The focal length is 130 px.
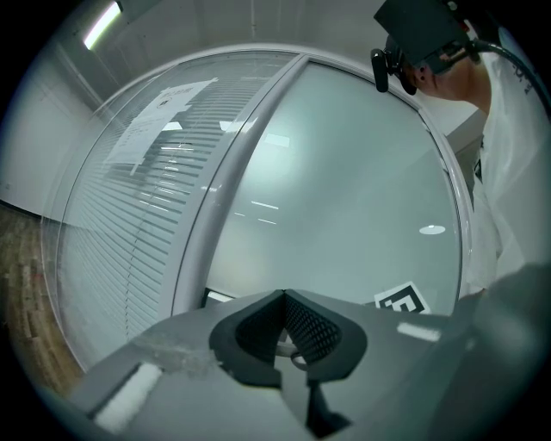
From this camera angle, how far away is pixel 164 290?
0.771 feet
